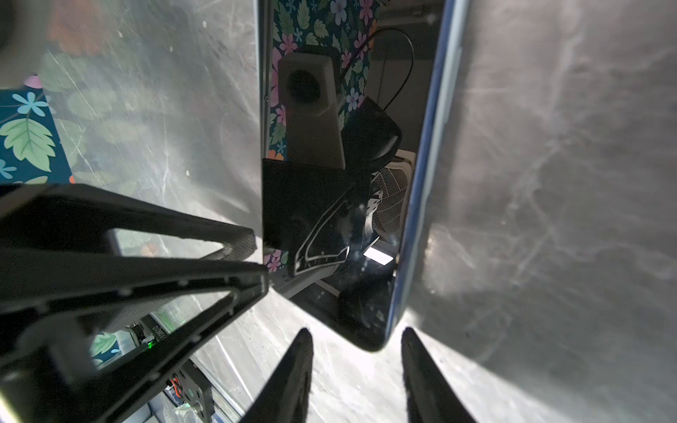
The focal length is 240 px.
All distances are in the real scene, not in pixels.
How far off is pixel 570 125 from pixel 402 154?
4.4 centimetres

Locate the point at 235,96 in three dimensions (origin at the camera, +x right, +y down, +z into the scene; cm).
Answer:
(-6.2, -5.3, 12.4)

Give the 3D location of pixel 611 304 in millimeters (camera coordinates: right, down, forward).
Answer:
(72, 26, 66)

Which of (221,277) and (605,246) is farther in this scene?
(221,277)

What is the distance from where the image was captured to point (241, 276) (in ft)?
0.33

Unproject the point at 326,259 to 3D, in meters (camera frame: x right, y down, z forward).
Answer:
(-0.011, 0.022, 0.100)

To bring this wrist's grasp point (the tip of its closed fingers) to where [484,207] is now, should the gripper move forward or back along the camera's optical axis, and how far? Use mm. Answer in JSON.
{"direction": "back", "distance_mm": 18}

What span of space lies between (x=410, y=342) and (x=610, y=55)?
90 millimetres

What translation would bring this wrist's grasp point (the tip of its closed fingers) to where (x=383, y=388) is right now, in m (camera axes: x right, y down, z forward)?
(0.017, 0.041, 0.030)

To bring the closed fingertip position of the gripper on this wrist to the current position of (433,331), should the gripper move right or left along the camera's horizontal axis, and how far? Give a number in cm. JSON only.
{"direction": "right", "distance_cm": 3.5}

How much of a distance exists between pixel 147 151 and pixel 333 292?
0.21m

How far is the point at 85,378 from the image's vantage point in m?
0.08

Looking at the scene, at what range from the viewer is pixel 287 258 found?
10.3cm

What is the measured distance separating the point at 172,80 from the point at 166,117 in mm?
29

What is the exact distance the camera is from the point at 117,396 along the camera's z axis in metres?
0.08

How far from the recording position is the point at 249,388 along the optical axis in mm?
222

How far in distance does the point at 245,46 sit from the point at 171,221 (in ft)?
0.28

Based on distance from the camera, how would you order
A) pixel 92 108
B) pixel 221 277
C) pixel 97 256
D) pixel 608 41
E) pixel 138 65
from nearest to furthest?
pixel 608 41, pixel 97 256, pixel 221 277, pixel 138 65, pixel 92 108

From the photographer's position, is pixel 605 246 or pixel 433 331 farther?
pixel 433 331

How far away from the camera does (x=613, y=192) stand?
60 millimetres

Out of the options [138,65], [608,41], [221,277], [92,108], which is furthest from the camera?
[92,108]

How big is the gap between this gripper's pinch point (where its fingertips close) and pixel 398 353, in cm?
3.3

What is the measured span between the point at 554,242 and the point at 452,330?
0.05m

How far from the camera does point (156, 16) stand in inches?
5.60

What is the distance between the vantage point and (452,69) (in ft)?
0.23

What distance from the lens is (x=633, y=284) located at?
2.46 inches
